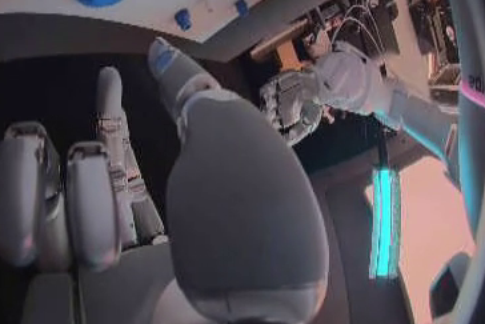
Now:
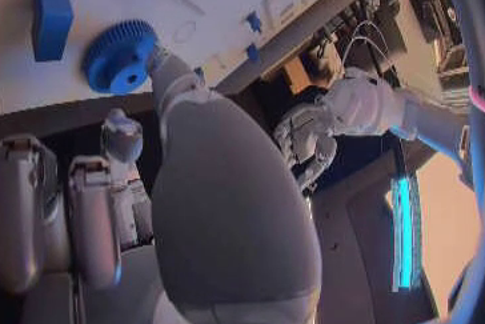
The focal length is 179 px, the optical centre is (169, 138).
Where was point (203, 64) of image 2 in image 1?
[191, 7]
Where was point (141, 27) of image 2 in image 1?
out of view
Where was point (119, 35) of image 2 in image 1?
out of view
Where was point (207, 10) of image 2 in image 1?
out of view
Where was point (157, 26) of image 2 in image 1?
out of view
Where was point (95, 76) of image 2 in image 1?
out of view
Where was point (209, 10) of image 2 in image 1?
out of view
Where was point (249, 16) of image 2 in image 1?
out of view
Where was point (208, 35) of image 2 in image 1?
out of view
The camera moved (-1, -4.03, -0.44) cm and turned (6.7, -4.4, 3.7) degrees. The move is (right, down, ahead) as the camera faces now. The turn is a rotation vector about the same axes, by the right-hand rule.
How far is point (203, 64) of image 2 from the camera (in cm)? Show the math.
Match in image 1: (191, 7)
Lens distortion: too large to triangulate
Depth by eye ~ 24.8 cm
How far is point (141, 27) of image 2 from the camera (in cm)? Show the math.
Match in image 1: out of view, so can't triangulate
Depth by eye ~ 11.2 cm
